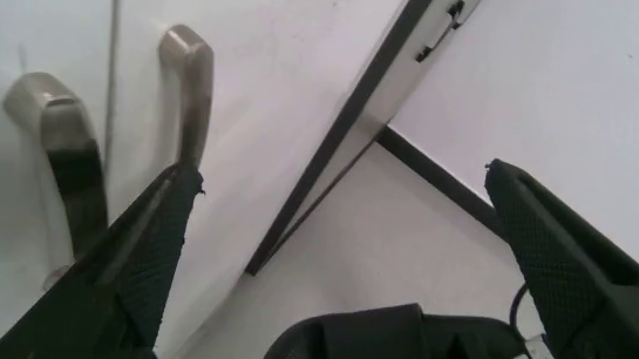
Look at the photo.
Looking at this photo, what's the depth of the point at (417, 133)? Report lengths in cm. About 101.7 cm
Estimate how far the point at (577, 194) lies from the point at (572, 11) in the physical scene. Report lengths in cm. About 41.5 cm
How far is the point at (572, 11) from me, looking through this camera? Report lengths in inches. About 28.9 in
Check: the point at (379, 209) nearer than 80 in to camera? Yes
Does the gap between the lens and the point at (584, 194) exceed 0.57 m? Yes
